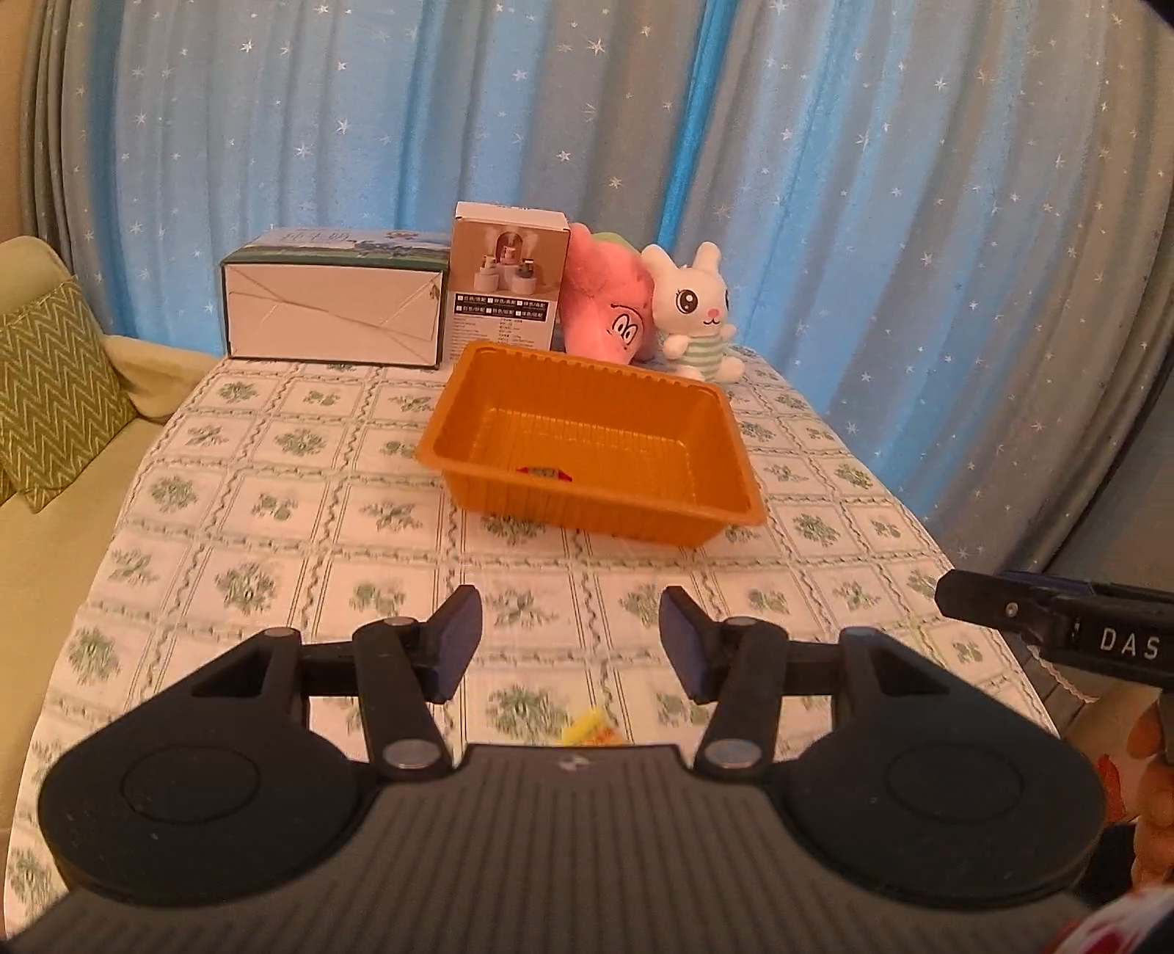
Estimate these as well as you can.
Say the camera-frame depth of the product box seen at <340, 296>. 56.5cm
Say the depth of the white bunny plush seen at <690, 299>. 63.9cm
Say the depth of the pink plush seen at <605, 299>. 66.1cm
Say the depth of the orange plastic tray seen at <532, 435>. 55.2cm
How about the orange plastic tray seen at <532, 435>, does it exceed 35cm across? No
